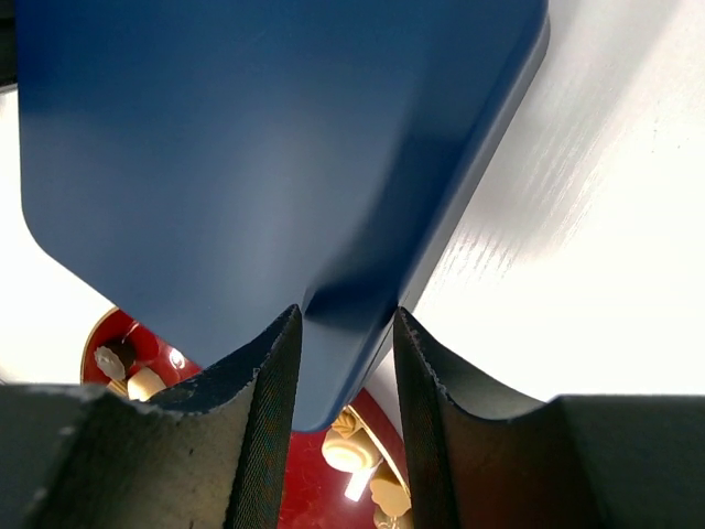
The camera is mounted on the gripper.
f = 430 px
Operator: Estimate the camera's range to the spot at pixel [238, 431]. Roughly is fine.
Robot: 65 millimeters.
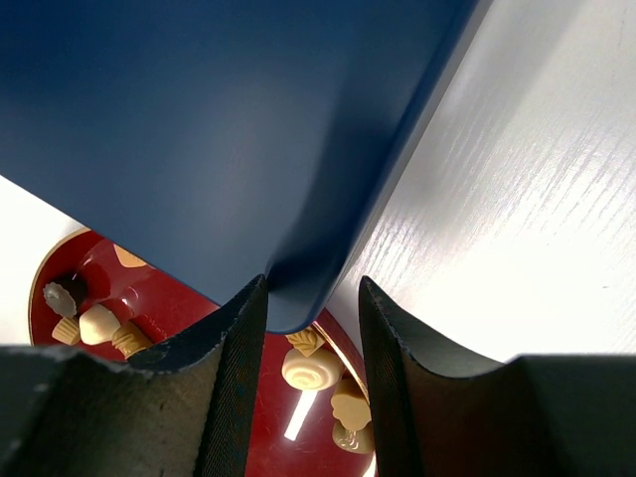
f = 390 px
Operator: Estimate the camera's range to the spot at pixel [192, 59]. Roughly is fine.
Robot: 136 millimeters.
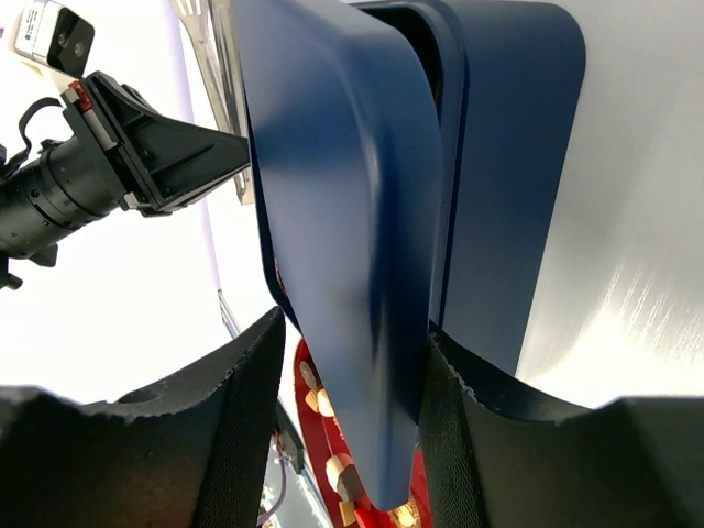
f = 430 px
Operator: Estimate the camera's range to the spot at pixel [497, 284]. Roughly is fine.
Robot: 163 millimeters.
